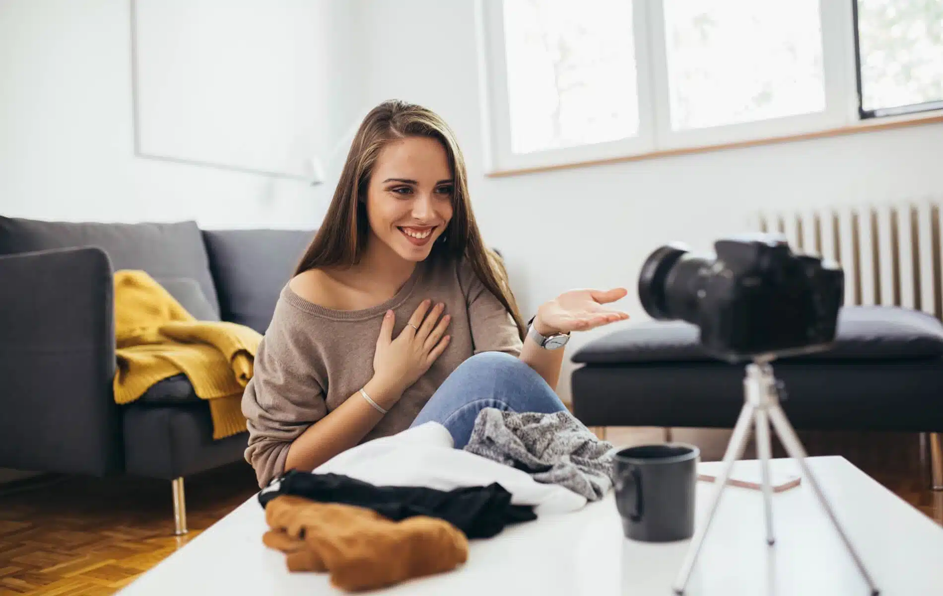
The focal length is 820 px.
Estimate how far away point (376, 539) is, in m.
0.62
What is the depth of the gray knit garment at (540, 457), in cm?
87.5
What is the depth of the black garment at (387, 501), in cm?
72.1
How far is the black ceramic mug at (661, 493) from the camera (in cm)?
67.8
